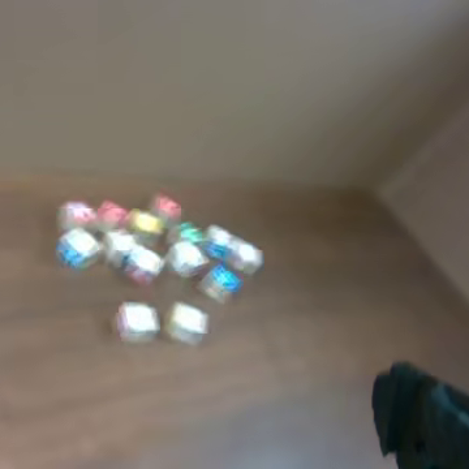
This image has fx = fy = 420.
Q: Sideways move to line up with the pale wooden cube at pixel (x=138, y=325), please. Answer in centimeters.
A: Roughly 4.9 cm to the left for the pale wooden cube at pixel (x=138, y=325).
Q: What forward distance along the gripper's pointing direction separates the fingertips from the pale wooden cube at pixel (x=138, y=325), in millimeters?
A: The pale wooden cube at pixel (x=138, y=325) is 306 mm ahead.
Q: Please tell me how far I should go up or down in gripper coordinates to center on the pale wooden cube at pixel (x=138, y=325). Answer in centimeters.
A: The TCP, moving up or down in the gripper frame to center on the pale wooden cube at pixel (x=138, y=325), needs to go 22.2 cm down.
